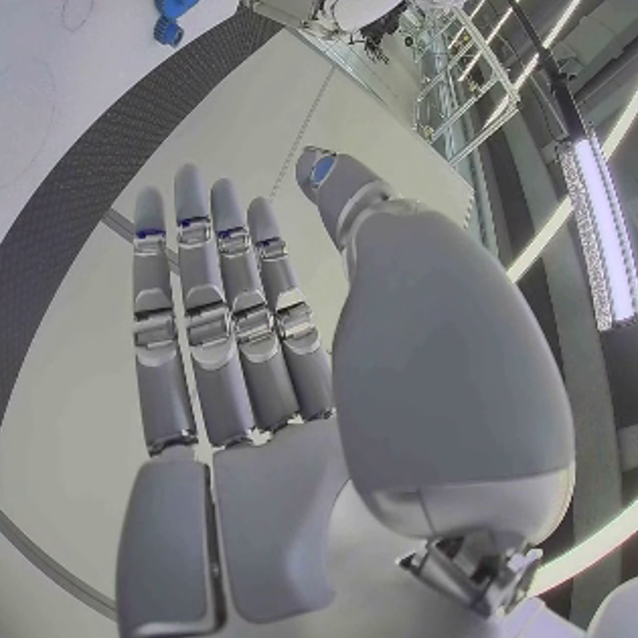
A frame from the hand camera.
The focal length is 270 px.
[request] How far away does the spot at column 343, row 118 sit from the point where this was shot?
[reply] 38.3 in or so.
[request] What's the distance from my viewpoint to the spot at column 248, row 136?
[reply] That's 37.0 in.
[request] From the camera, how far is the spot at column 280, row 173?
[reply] Looks like 39.8 in.
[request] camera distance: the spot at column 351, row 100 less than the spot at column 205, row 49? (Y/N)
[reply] N
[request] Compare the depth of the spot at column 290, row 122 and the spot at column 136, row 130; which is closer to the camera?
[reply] The spot at column 136, row 130, it seems.
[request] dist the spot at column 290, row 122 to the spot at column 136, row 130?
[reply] roughly 33.9 in
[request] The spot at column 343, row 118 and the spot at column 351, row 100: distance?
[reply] They're about 2.9 in apart.
